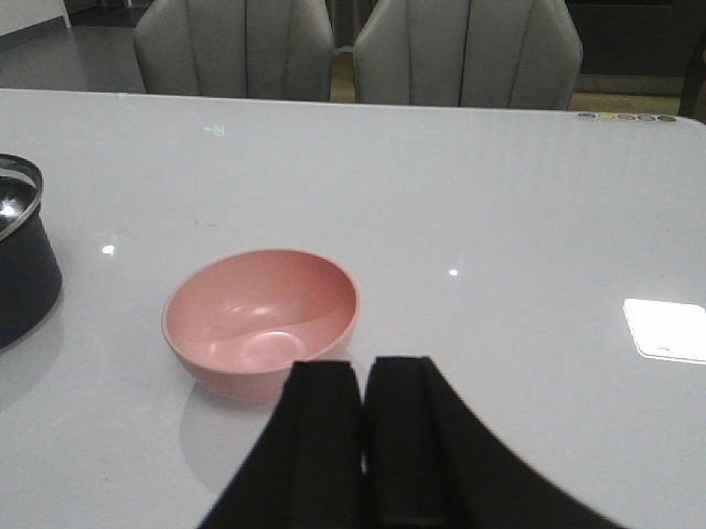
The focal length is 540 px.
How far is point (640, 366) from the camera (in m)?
0.40
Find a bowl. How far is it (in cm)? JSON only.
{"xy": [258, 311], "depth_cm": 42.4}
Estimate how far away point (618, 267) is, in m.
0.50
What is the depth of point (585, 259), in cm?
51.3
